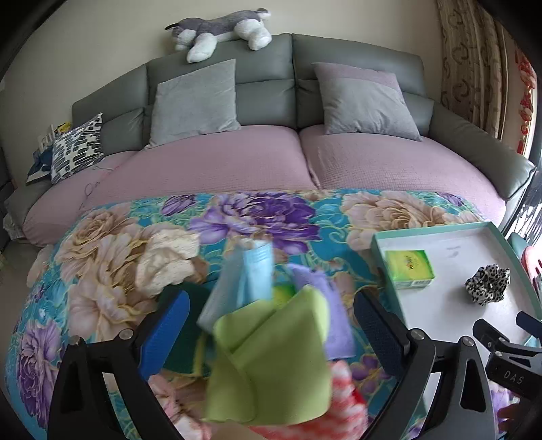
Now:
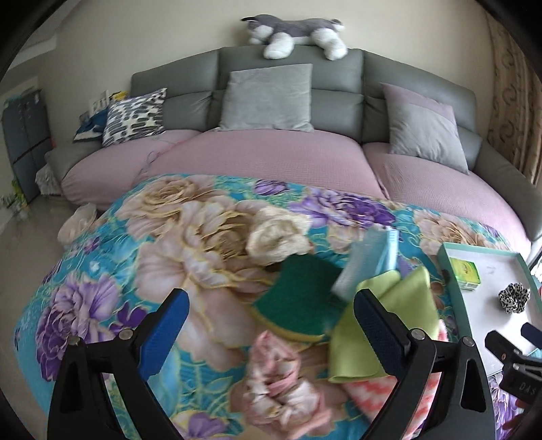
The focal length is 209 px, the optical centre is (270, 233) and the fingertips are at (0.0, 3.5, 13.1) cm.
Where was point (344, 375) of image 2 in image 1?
[214, 419]
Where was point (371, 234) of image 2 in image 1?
[233, 254]
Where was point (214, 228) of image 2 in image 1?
[121, 261]
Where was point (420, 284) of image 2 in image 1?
[303, 313]
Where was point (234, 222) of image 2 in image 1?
[137, 252]
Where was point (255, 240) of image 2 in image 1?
[142, 272]
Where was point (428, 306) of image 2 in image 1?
[314, 342]
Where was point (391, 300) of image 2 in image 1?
[264, 337]
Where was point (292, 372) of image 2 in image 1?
[166, 408]
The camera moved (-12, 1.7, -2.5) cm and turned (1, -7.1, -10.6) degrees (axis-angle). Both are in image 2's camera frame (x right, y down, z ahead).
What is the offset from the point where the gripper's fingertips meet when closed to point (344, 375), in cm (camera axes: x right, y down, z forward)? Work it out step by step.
Same point in image 1: (214, 419)
Lens distortion: too large to triangulate
Depth by eye ≈ 14.0 cm
Right of the camera ≈ 6.3 cm
Down from the camera ≈ 12.2 cm
From the fingertips = (right, down, depth) - fingertips = (6.3, 12.2, 14.0) - (0.0, 3.5, 13.1) = (6.3, 8.7, 0.9) cm
Is that point where the fingertips would close? no
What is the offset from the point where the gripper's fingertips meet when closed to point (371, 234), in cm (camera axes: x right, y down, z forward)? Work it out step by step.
Same point in image 1: (233, 254)
Lens distortion: too large to triangulate
Depth by eye ≈ 20.6 cm
Right of the camera ≈ 10.9 cm
Down from the camera ≈ 0.1 cm
From the fingertips = (right, down, depth) - fingertips = (10.9, 0.1, 20.6) - (0.0, 3.5, 13.1) = (10.9, -3.4, 7.5) cm
Is that point where the fingertips would close? no
